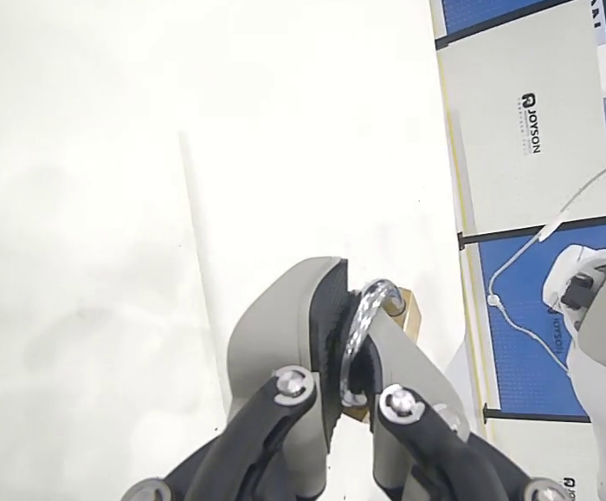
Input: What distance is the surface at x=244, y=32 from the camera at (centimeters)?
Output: Somewhere near 27.6cm.
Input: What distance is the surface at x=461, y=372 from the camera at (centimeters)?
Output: Somewhere near 307.4cm.
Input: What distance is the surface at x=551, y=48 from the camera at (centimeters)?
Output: Somewhere near 263.5cm.
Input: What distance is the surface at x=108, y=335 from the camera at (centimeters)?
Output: Somewhere near 18.1cm.
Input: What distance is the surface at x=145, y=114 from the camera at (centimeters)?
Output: Somewhere near 21.0cm.
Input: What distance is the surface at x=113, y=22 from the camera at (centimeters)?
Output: Somewhere near 20.1cm.
